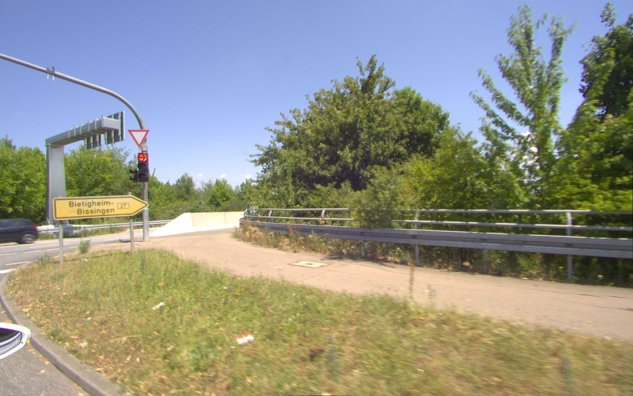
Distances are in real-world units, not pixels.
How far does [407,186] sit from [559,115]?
3237mm

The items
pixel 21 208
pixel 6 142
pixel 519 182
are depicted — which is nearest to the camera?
pixel 519 182

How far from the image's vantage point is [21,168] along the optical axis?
26.7 metres

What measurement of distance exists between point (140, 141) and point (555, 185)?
1391 centimetres

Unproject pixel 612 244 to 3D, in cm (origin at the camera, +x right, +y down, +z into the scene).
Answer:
(481, 63, 528)

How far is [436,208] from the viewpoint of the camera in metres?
7.29

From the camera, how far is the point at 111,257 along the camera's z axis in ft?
24.0

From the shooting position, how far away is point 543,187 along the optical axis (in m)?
6.74

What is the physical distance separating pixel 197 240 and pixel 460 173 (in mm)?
9190

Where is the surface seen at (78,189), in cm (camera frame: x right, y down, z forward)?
(-2458, -141, 3333)

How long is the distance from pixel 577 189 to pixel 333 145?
868 cm

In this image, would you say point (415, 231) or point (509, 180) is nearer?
point (509, 180)

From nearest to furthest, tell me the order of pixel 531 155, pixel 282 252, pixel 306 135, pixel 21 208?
pixel 531 155 → pixel 282 252 → pixel 306 135 → pixel 21 208

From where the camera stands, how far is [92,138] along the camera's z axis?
25399 mm

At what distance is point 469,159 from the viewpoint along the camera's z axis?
7.26 m

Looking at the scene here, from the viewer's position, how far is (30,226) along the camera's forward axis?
18.8m

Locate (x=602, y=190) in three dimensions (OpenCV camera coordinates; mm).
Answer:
(5218, -243, 5917)

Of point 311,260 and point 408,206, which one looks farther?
point 311,260

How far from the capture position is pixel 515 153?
626 cm

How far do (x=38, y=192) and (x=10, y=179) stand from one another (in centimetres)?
224

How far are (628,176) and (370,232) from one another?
485cm

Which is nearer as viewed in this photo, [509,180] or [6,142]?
[509,180]

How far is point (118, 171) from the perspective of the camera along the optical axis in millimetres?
34619
